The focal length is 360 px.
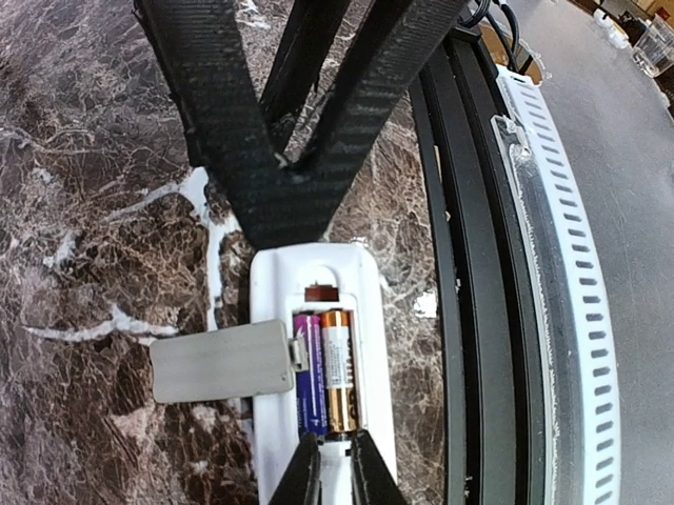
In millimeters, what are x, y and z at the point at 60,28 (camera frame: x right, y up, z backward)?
(-196, 165, -177)

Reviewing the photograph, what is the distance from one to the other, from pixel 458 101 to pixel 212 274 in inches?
7.32

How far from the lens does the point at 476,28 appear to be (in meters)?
0.249

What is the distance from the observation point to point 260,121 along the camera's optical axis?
0.169ft

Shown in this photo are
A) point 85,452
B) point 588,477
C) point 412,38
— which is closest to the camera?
point 412,38

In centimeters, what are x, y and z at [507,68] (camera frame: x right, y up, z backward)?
(15.0, 15.5, -25.0)

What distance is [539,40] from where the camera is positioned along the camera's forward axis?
0.967ft

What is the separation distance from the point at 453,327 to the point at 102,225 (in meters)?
0.162

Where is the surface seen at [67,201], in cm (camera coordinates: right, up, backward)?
(-12.1, 2.4, -13.7)

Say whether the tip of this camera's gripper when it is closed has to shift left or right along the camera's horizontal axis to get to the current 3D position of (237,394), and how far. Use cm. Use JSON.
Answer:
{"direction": "left", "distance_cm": 3.3}

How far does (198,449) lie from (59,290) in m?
0.087

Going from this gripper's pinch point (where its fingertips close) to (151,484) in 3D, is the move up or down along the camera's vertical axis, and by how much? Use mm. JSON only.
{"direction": "down", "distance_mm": 32}

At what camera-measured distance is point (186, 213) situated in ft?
0.484

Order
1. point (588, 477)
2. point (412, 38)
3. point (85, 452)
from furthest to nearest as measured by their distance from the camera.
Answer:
point (588, 477) → point (85, 452) → point (412, 38)

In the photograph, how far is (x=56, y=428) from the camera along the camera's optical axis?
0.335 ft

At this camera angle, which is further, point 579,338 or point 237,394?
point 579,338

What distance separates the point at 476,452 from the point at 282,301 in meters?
0.109

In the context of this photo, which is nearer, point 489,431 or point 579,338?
point 489,431

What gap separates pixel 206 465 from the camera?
11.2 centimetres

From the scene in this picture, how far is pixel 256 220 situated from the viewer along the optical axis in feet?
0.205

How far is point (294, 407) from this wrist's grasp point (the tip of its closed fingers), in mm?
22

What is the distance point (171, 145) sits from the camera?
0.519 ft

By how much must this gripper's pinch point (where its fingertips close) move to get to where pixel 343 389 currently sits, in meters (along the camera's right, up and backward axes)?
(0.003, 0.008, -0.023)

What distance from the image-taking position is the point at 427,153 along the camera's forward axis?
19.0cm

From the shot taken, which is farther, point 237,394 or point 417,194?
point 417,194

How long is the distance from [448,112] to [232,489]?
0.229 m

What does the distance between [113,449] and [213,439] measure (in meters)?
0.041
